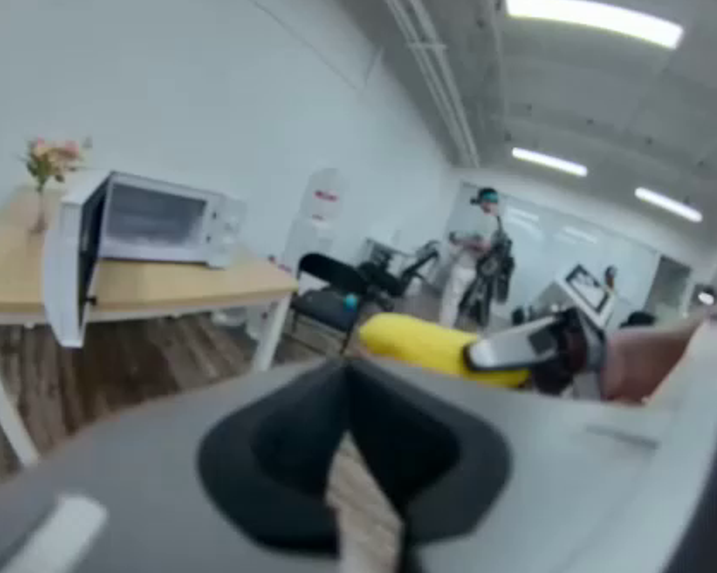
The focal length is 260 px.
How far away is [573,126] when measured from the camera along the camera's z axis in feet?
10.436

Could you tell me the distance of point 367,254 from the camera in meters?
3.551

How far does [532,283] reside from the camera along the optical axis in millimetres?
4786

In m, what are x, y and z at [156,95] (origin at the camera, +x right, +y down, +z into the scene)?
(-1.055, -0.943, 0.871)

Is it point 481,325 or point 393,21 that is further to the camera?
point 481,325

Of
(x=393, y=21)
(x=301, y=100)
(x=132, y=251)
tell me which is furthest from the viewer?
(x=393, y=21)

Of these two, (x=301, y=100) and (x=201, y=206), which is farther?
(x=301, y=100)

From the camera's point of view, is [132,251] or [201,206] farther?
[201,206]

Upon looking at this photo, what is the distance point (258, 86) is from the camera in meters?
1.298

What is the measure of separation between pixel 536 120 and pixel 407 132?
274.6 centimetres

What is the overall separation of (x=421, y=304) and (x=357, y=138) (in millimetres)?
2545

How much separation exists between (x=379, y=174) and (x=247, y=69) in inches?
82.23

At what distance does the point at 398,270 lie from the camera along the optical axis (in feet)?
11.086

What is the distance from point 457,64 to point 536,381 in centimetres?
395.7

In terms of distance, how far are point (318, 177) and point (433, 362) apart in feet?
7.257

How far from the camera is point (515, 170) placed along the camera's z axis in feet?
15.718

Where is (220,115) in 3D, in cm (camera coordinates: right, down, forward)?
(-85.0, -101.5, 122.1)

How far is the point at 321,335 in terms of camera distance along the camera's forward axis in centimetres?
220.6

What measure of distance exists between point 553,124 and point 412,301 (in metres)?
4.027

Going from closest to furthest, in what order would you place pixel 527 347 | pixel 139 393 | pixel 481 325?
pixel 527 347
pixel 139 393
pixel 481 325

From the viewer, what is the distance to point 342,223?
284.2 cm

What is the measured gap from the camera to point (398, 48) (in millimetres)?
2179

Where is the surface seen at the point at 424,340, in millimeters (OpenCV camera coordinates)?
(56, 47, 221)
